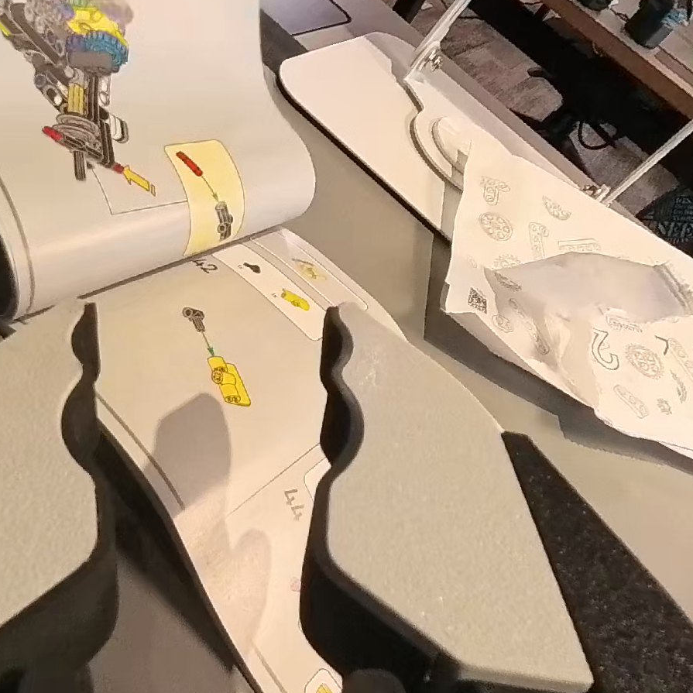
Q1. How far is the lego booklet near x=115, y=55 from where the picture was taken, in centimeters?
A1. Approximately 19.1 cm.

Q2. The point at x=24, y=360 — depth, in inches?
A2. Estimated at 3.8 in.

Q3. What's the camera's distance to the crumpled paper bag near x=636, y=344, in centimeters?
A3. Estimated at 33.8 cm.

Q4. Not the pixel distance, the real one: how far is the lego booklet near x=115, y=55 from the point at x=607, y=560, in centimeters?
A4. About 19.3 cm apart.

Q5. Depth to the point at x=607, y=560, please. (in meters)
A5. It's about 0.082 m away.

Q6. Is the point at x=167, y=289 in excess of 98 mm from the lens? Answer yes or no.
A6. yes

